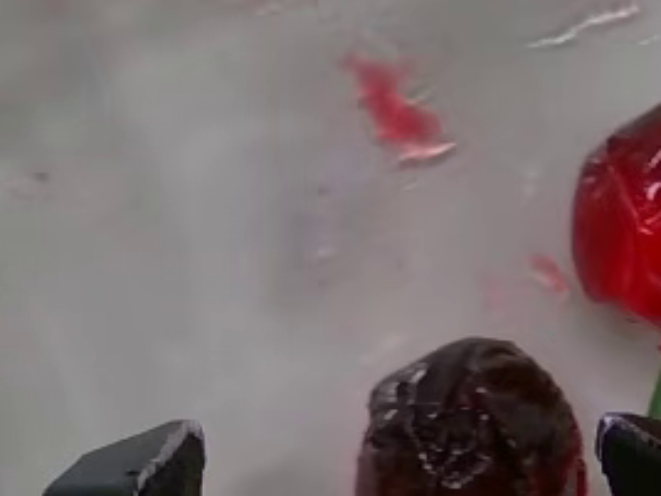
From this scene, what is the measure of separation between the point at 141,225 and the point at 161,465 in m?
0.04

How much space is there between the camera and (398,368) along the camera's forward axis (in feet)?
0.39

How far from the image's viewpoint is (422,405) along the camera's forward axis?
10.1 centimetres

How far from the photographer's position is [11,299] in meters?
0.12

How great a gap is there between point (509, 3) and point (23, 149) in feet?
0.20

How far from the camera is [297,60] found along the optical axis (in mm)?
121

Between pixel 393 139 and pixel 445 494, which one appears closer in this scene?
pixel 445 494

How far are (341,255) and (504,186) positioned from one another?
0.02 meters

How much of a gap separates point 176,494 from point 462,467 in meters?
0.03

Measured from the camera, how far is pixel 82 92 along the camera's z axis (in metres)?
0.12

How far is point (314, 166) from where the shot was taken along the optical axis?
12.1cm

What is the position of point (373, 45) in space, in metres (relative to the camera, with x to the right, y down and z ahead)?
(0.005, -0.024, 0.122)

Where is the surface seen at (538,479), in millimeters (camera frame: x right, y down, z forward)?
(21, 24, 97)

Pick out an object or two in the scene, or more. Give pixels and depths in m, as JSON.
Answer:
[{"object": "darker cherry", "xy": [479, 482], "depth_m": 0.096}]

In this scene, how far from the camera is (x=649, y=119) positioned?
0.11 meters

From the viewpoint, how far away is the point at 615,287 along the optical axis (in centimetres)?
10.8
